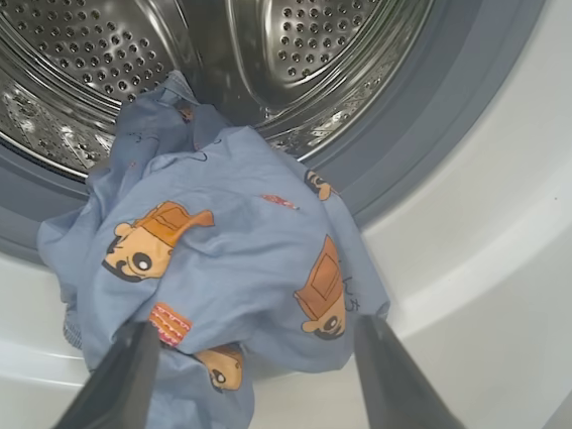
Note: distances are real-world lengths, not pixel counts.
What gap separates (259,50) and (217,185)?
344mm

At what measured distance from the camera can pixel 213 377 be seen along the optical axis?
21.2 cm

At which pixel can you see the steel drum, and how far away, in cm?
(110,14), 50.7 cm

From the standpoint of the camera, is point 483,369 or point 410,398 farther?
point 483,369

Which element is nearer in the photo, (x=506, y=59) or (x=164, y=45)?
(x=506, y=59)

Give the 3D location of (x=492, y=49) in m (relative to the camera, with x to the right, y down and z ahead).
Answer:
(0.087, -0.069, 0.212)

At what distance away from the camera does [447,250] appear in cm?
27.5

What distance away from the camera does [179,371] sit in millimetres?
197

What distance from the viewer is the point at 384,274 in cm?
28.2

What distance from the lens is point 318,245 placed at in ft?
0.758

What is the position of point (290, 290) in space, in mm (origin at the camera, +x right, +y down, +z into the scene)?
(2, 34, 218)

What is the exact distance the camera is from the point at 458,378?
1.060 feet

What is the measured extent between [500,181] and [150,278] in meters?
0.179

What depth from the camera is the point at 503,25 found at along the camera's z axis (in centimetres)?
20.6

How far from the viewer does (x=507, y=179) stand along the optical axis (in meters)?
0.254

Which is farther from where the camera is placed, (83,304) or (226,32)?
(226,32)

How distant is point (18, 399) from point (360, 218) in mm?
228

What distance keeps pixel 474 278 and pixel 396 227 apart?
0.181 feet
